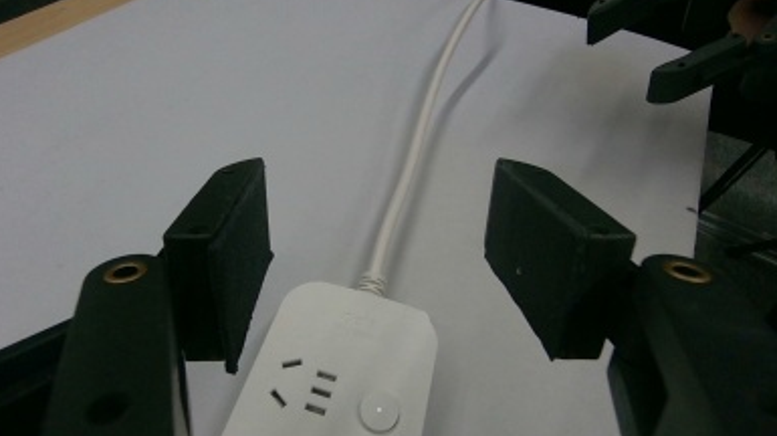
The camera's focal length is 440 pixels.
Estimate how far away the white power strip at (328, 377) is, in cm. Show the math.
Physical size ≈ 6.8 cm
Endpoints: (254, 365), (429, 394)
Size in the image = √((429 - 254)² + (394 - 365)²) = 177 px
Distance from the camera = focal length × physical size / size in the image = 440 × 6.8 / 177 = 16.9 cm
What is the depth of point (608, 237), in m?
0.074
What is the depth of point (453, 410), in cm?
19.1
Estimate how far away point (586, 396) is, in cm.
19.6
